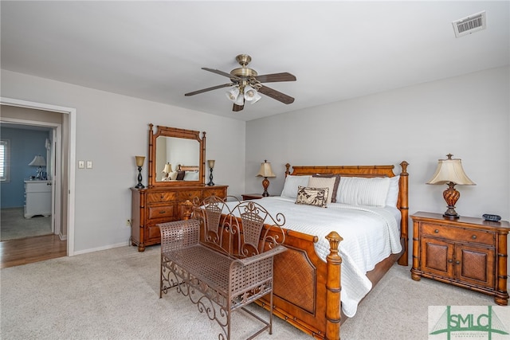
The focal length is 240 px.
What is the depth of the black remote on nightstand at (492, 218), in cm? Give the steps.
Edge pixels: (482, 217), (501, 218)
Real size: about 20.4 cm
Size in the image = sqrt((501 - 482)^2 + (218 - 217)^2) = 19 px
Depth = focal length * real size / size in the image = 240 * 20.4 / 19 = 257.7 cm
